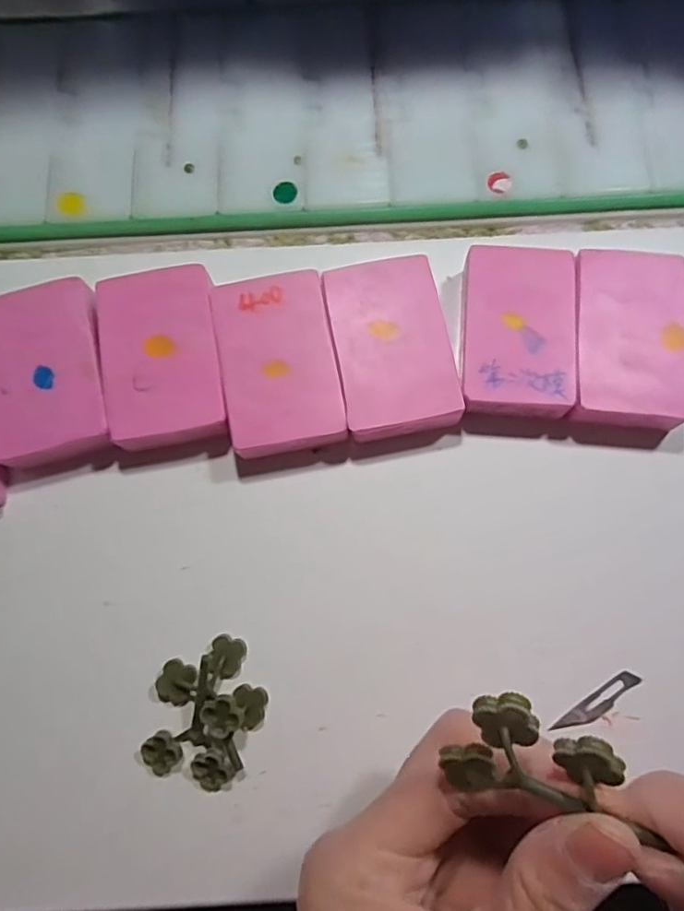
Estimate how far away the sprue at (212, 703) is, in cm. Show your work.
Endpoints: (241, 638), (198, 784)
Actual span ≈ 5.4 cm
Span in pixels = √((241 − 198)² + (784 − 638)²) = 152 px
Focal length ≈ 570 px
Distance from the camera = focal length × actual span ÷ span in pixels = 570 × 5.4 ÷ 152 = 20.2 cm
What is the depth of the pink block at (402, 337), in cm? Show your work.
Endpoints: (375, 260), (409, 434)
Actual span ≈ 7.2 cm
Span in pixels = √((409 − 375)² + (434 − 260)²) = 177 px
Distance from the camera = focal length × actual span ÷ span in pixels = 570 × 7.2 ÷ 177 = 23.2 cm
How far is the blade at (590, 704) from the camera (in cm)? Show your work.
Endpoints: (551, 731), (631, 672)
Actual span ≈ 3.7 cm
Span in pixels = √((631 − 551)² + (731 − 672)²) = 99 px
Distance from the camera = focal length × actual span ÷ span in pixels = 570 × 3.7 ÷ 99 = 21.3 cm
